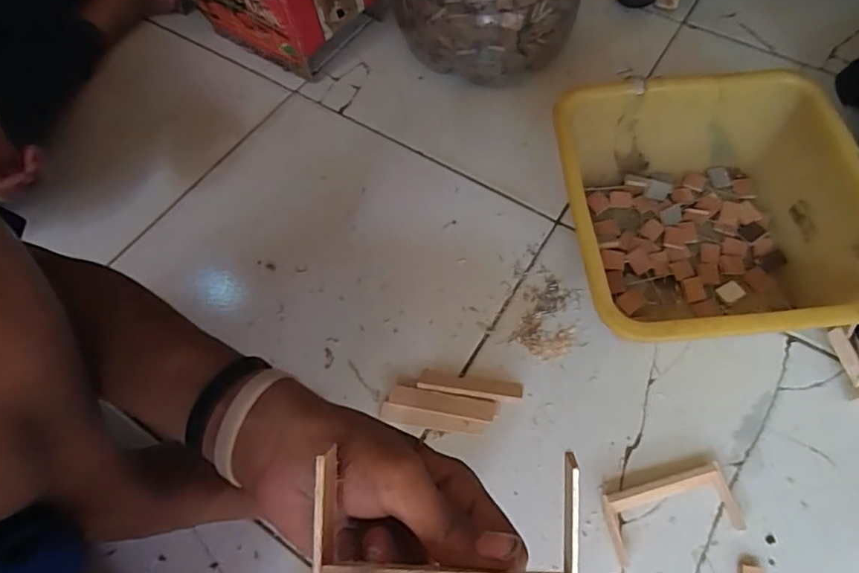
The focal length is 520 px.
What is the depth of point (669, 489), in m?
0.426
